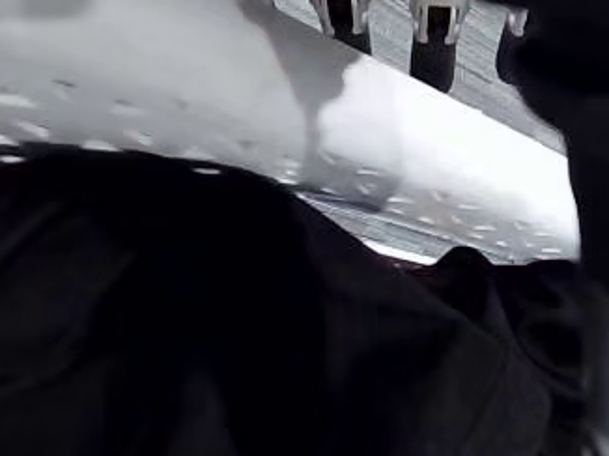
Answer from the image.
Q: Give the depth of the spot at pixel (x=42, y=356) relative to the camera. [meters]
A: It's 0.095m away.
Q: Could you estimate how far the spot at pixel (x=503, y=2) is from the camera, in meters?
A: Maybe 0.055m.
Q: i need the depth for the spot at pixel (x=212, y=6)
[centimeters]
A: I'd say 8.3cm.
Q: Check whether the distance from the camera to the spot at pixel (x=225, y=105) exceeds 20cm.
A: no
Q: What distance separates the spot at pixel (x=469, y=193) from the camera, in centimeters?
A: 11.0cm.
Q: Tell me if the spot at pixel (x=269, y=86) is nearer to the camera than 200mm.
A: yes
